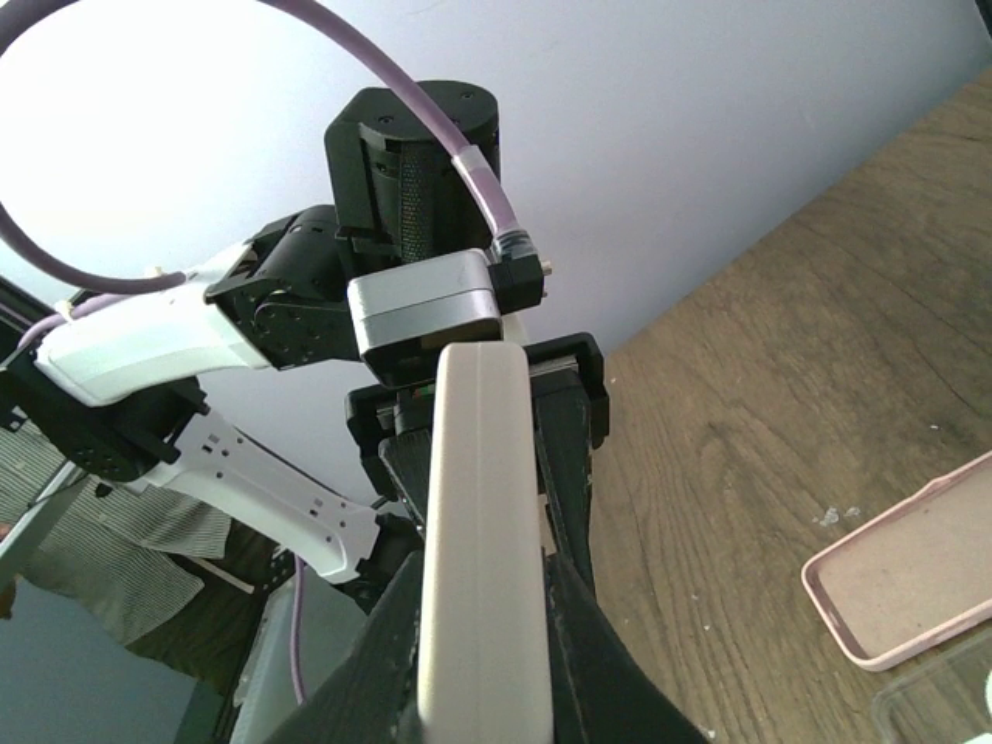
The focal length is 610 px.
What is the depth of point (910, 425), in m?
0.413
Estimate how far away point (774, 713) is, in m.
0.365
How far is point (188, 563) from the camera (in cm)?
121.2
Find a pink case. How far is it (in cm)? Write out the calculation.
Position in the image: (904, 585)
Endpoints: (891, 508), (962, 630)
Size in the image = sqrt((962 - 891)^2 + (630 - 508)^2) = 141 px
Actual size ≈ 7.7 cm
Depth = focal length * actual size / size in the image = 610 * 7.7 / 141 = 33.3 cm
